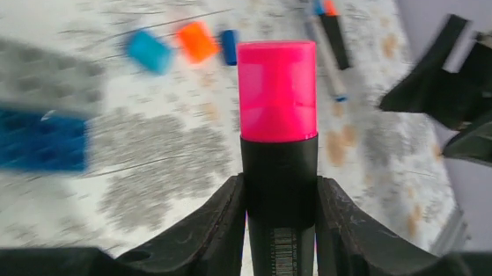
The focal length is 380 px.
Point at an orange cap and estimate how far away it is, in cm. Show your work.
Position in the image: (199, 44)
Edge pixels: (187, 24), (207, 58)
Size in the image = √((207 − 187)² + (58 − 24)²) = 39 px
Real size ≈ 3.2 cm
Distance from the camera = focal length × real size ÷ size in the image = 380 × 3.2 ÷ 39 = 31.2 cm
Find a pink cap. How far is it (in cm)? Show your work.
Position in the image: (276, 70)
Edge pixels: (276, 41), (278, 141)
Size in the image = √((278 − 276)² + (141 − 41)²) = 100 px
Real size ≈ 3.2 cm
Distance from the camera = focal length × real size ÷ size in the image = 380 × 3.2 ÷ 100 = 12.2 cm
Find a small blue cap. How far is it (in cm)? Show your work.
Position in the image: (147, 50)
Edge pixels: (130, 38), (169, 66)
Size in the image = √((169 − 130)² + (66 − 38)²) = 48 px
Real size ≈ 3.4 cm
Distance from the camera = focal length × real size ÷ size in the image = 380 × 3.4 ÷ 48 = 26.9 cm
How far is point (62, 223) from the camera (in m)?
0.226
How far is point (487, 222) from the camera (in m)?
0.782
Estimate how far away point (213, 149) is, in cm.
32.6
